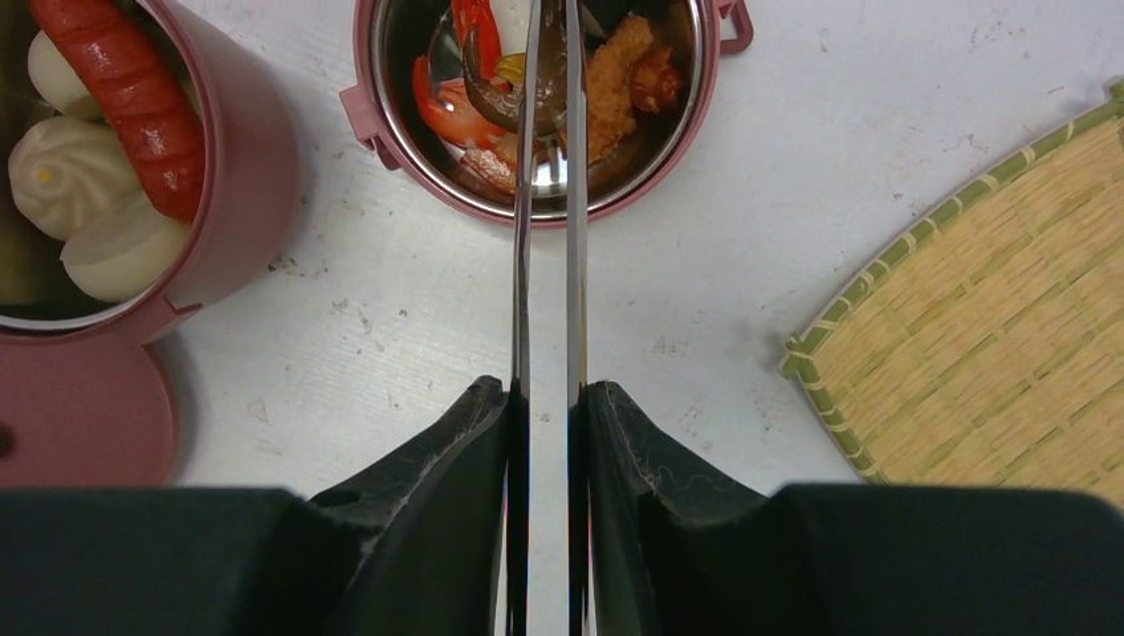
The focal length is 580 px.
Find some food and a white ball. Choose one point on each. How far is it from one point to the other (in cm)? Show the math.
Food: at (72, 175), depth ≈ 24.8 cm
White ball: at (122, 251), depth ≈ 22.4 cm
Difference in the image plane ≈ 5.4 cm
Depth difference = 24.8 − 22.4 = 2.4 cm
Distance = √(difference in the image plane² + depth difference²) = √(5.4² + 2.4²) = 5.9 cm
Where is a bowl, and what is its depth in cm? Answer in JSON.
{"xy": [407, 33], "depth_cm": 25.0}
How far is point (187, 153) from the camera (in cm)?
21.6
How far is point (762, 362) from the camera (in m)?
0.314
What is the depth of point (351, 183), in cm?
29.3
